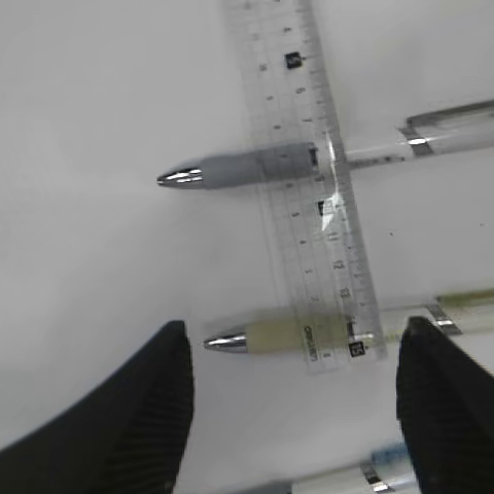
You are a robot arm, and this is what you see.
Before grasping the blue pen at pixel (379, 475), what lateral and vertical alignment move is needed?
3.4 cm right / 10.1 cm down
Align with the yellow pen at pixel (481, 306): left or right?
right
How far away along the pointing direction is the ruler at pixel (296, 154) from the gripper fingertips?
7.1 cm
Say the depth of the grey pen at pixel (255, 166).
17.6 cm
What's the image-vertical offset of the grey pen at pixel (255, 166) from the gripper's line in the wrist camera?
2.0 cm up
Could you tell me the side and height adjustment to line the gripper up with the ruler at pixel (296, 154)?
0.3 cm right / 2.3 cm up
